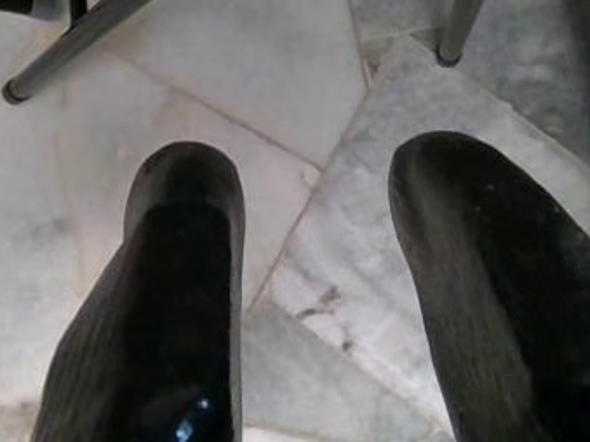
<question>At what distance from the camera does point 25,260 appear (inches)? Round it. Spell it out.</question>
<answer>twenty-six inches</answer>
<question>Which is closer to where the photo was taken from, point 159,126 or point 550,214?</question>
<answer>point 550,214</answer>
<question>quick q: point 254,441 under 17 inches from the cam? Write 1 for yes and 0 for no.</question>
<answer>0</answer>
<question>What is the Euclidean distance between point 550,214 and point 254,441 (inches)? Round it. Spell it out.</question>
<answer>twenty-five inches</answer>
<question>depth of point 362,324
Report lengths in inches. Round it. Spell it out.</question>
<answer>twenty-eight inches</answer>
